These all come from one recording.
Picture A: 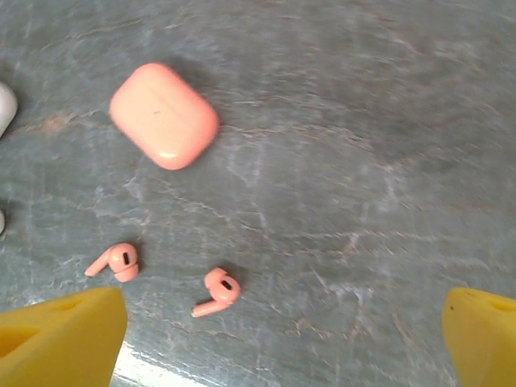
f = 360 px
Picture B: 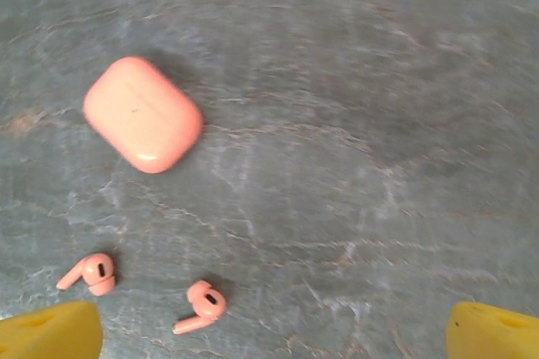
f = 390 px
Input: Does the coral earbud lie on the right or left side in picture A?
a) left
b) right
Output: a
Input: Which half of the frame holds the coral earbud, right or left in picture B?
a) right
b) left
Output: b
